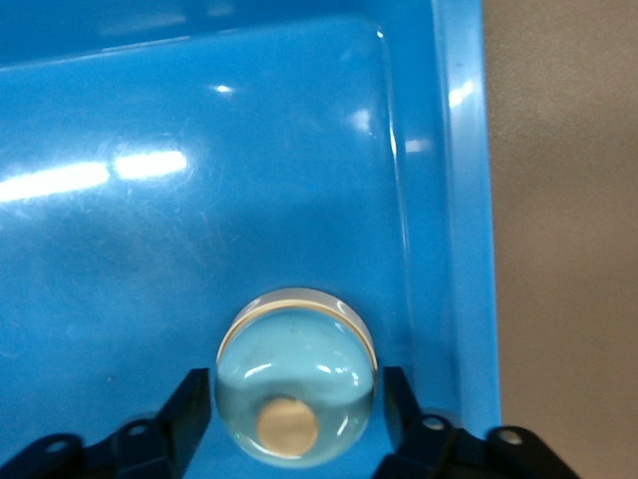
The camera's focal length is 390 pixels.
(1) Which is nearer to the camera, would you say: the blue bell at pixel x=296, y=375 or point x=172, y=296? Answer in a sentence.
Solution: Between the blue bell at pixel x=296, y=375 and point x=172, y=296, the one that comes first in depth is the blue bell at pixel x=296, y=375.
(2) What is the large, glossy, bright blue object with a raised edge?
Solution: It appears to be a blue plastic tray or shallow bin.
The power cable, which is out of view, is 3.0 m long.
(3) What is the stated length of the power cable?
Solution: 3.0 m
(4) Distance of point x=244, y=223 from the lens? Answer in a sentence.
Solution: In camera coordinates, point x=244, y=223 has a depth of 0.152 m.
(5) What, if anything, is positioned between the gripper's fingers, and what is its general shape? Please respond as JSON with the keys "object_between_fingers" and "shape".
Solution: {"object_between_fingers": "shiny pale blue object with a beige circle and a pale rim", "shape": "rounded"}
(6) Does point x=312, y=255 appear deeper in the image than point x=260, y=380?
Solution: yes
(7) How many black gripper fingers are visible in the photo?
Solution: Two black gripper fingers are visible.
